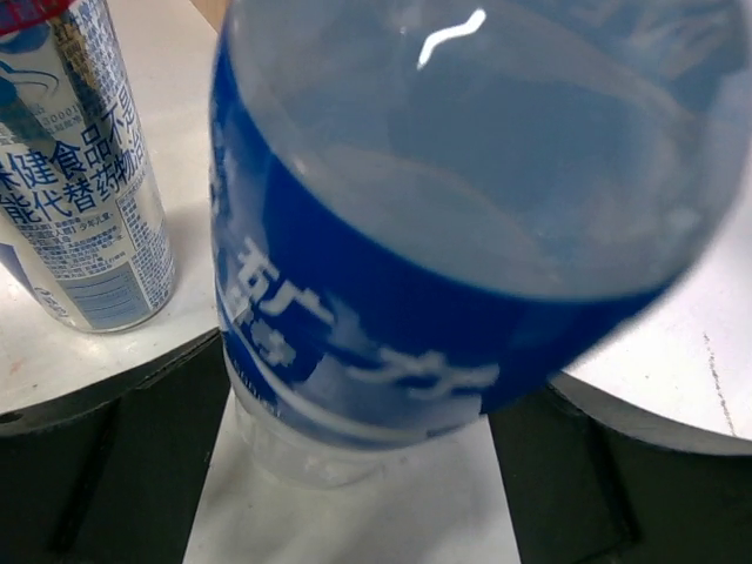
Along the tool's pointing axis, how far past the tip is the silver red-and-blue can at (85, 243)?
1.1 cm
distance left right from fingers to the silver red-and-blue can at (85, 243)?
7.8 cm to the left
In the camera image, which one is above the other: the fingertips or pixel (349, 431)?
the fingertips
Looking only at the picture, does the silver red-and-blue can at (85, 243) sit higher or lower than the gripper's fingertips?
higher
